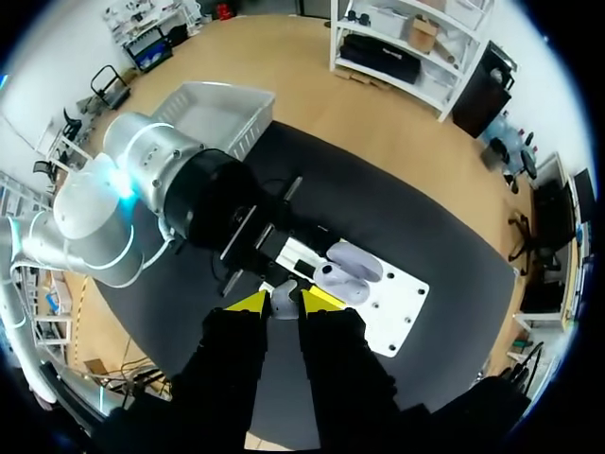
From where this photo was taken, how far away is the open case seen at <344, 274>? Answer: ~150 millimeters
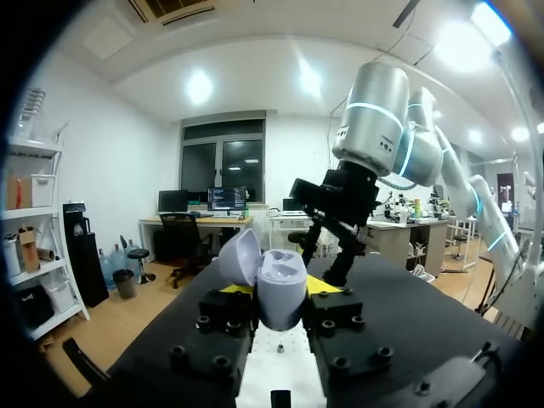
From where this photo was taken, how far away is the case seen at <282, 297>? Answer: ~80 millimeters
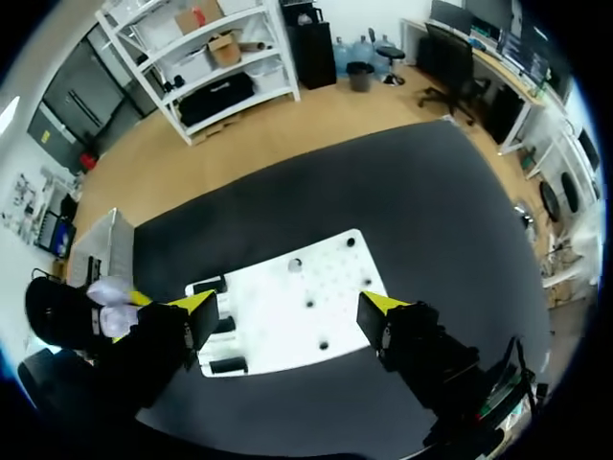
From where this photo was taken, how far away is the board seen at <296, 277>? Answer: ~276 millimeters
